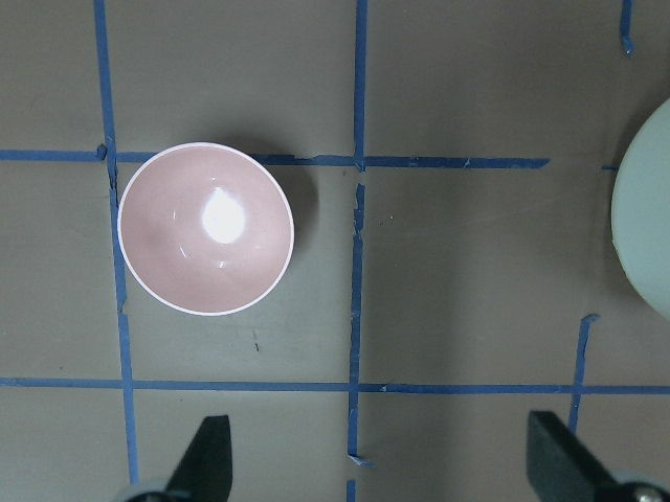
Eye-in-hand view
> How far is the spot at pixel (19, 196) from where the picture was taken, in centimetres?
About 47.5cm from the camera.
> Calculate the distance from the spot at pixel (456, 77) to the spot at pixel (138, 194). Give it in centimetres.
30.9cm or so.
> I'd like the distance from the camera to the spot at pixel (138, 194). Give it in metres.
Estimated at 0.421m.
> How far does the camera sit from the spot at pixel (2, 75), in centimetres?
45.2cm.
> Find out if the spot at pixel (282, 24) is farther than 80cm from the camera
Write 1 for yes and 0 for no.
0
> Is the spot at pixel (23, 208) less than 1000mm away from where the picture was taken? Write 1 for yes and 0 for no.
1
